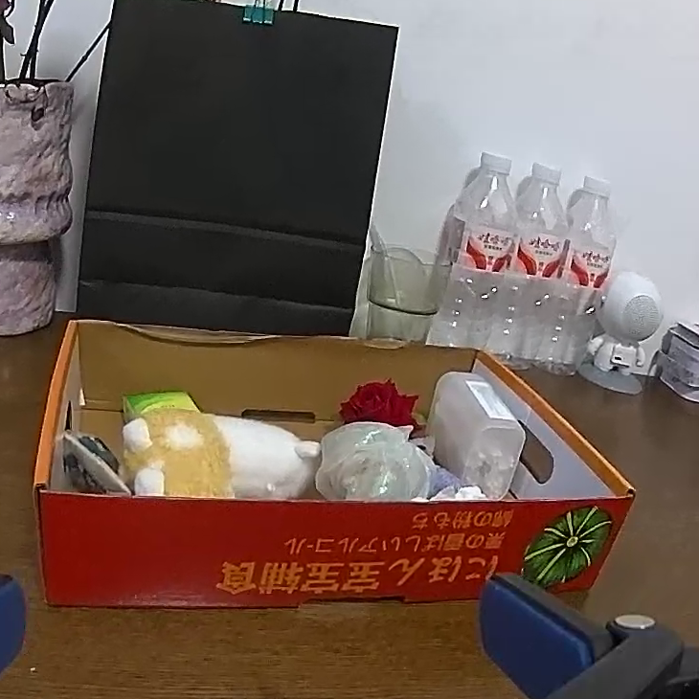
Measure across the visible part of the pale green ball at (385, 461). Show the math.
True size: about 5.9 cm
Edge pixels: (321, 461), (426, 461)
Apparent size = 426 - 321 = 105 px
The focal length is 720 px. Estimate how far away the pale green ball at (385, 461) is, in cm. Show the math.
Depth = focal length * true size / apparent size = 720 * 5.9 / 105 = 40.5 cm
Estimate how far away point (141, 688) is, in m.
0.300
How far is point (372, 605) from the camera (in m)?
0.372
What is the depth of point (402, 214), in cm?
73.3
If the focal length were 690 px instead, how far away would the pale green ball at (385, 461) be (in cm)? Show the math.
Depth = focal length * true size / apparent size = 690 * 5.9 / 105 = 38.8 cm
